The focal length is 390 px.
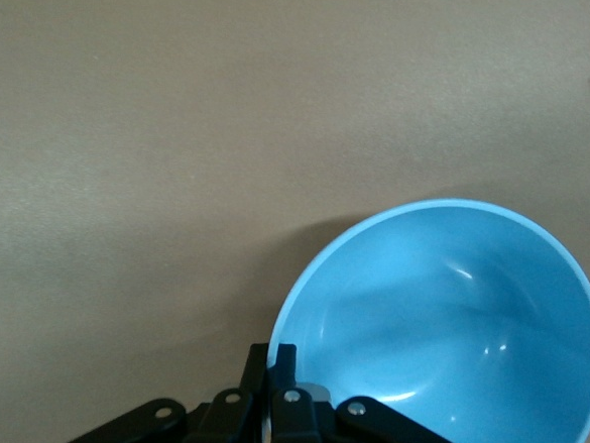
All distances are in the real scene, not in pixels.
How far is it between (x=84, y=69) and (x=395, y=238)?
0.506 ft

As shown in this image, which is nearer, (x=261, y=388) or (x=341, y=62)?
(x=261, y=388)

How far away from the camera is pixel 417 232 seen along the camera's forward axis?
6.20 inches

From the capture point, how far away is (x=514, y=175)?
0.188m

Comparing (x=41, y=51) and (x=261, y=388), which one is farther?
(x=41, y=51)

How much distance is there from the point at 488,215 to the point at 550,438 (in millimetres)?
91

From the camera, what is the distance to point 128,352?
0.186m

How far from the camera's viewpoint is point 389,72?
0.179 meters

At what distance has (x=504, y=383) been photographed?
0.542 feet

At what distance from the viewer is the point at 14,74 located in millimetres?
170

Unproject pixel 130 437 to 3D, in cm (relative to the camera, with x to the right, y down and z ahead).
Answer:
(-4.2, 5.5, 9.9)

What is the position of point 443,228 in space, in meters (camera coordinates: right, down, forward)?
(0.058, 0.003, 0.152)

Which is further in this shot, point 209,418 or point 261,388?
point 261,388

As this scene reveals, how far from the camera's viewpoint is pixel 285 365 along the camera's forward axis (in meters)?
0.141

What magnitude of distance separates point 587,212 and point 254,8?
18.8 cm

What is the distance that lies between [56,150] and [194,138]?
6.1 cm

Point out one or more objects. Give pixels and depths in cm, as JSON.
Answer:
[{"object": "bowl", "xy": [446, 326], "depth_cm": 17.5}]

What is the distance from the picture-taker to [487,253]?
6.04 inches
